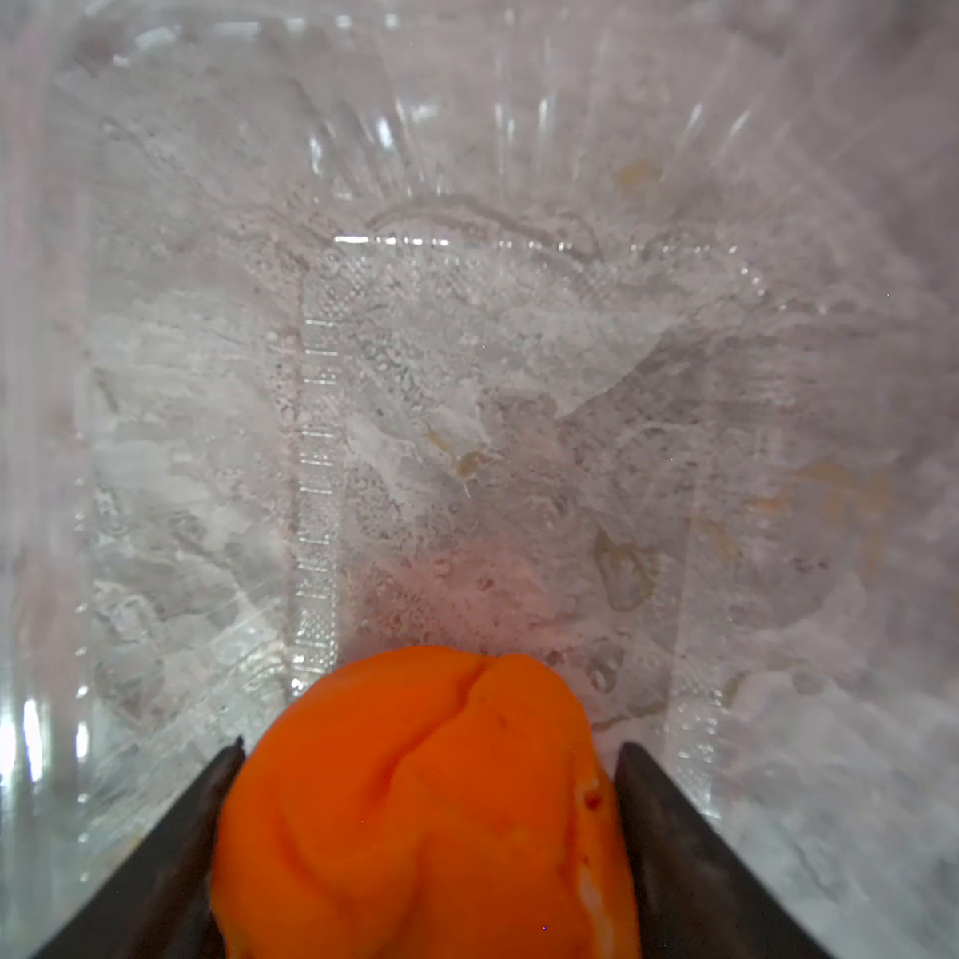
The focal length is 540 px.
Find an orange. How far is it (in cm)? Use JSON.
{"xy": [419, 817], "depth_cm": 6.8}
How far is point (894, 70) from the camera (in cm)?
9.9
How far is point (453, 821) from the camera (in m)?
0.07
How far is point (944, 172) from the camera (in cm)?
9.9
